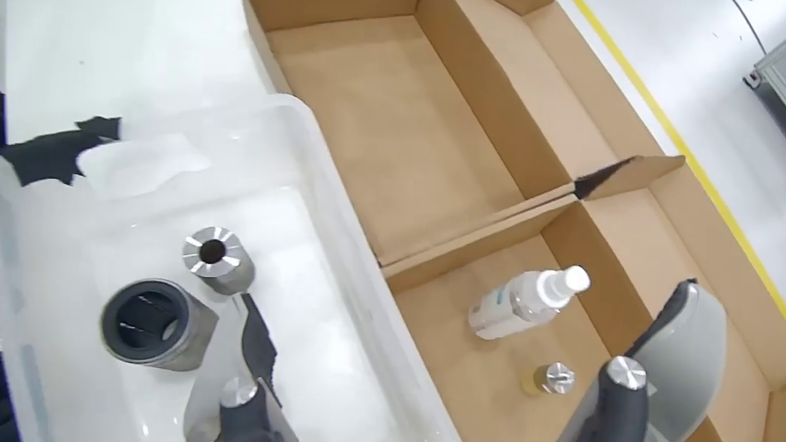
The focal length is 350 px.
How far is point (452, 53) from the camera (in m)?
0.41
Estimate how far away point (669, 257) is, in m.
0.40
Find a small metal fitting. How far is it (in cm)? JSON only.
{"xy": [552, 377], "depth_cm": 28.6}
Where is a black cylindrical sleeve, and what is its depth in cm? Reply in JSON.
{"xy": [156, 329], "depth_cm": 23.4}
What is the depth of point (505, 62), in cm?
37.1
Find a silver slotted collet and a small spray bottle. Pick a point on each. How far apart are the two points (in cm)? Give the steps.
Silver slotted collet: pixel (215, 256), depth ≈ 25.4 cm
Small spray bottle: pixel (523, 305), depth ≈ 24.5 cm
Gap across the image ≈ 22.4 cm
Depth gap = 25.4 - 24.5 = 0.9 cm
Total distance = √(gap across the image² + depth gap²) = √(22.4² + 0.9²) = 22.4 cm
